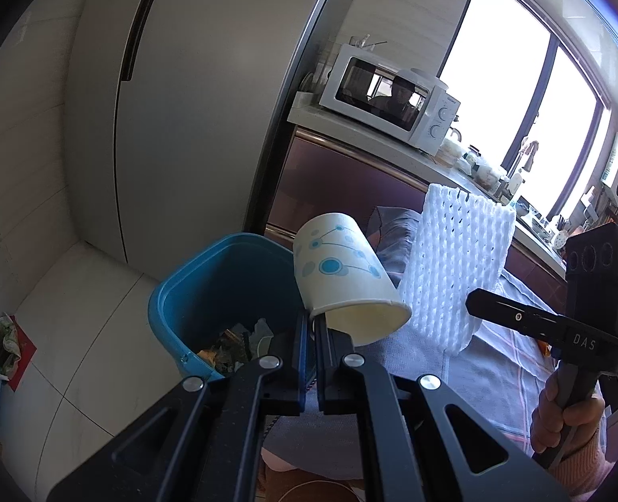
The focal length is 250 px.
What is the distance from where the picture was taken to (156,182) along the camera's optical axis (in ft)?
2.061

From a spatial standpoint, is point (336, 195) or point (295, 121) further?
point (336, 195)

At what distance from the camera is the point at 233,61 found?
0.417 m

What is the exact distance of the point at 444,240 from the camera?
0.162 m

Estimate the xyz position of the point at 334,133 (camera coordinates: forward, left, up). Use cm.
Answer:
(58.7, -6.5, 30.3)

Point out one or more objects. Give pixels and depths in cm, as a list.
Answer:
- blue trash bin (210,287): 32.5 cm
- paper cup (344,281): 12.6 cm

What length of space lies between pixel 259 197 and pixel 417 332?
0.630 metres

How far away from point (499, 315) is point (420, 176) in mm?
583

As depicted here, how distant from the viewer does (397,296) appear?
0.419ft

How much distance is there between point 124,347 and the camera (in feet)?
2.233

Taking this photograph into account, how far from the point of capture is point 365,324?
14.2 centimetres

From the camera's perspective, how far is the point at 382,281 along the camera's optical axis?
5.14 inches

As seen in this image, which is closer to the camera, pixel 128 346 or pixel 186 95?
pixel 186 95

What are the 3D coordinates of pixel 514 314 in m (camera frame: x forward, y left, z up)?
(0.115, -0.135, -0.041)

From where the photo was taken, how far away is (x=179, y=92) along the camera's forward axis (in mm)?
464

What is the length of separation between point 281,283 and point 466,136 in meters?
1.344

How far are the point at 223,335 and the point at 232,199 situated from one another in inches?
14.90

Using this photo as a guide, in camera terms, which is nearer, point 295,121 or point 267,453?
point 267,453
